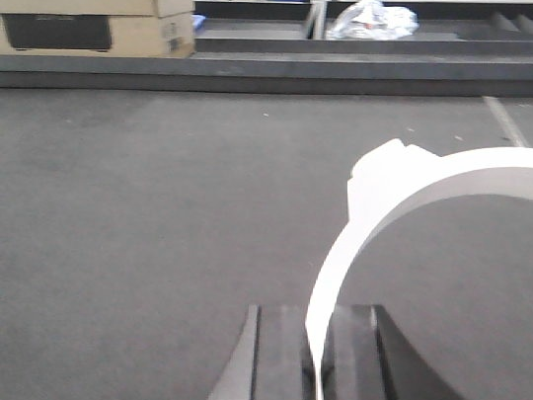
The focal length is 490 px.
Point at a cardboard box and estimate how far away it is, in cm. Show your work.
Location: (40, 35)
Endpoints: (97, 15), (97, 55)
Size in pixels = 55 - 15 = 40 px
Physical size ≈ 8.9 cm
Depth = focal length × physical size / size in pixels = 490 × 8.9 / 40 = 109.0 cm
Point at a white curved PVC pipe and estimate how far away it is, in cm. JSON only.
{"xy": [398, 178], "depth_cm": 16.3}
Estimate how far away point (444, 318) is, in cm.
51.7
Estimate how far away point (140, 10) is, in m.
1.065
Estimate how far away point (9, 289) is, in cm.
55.3
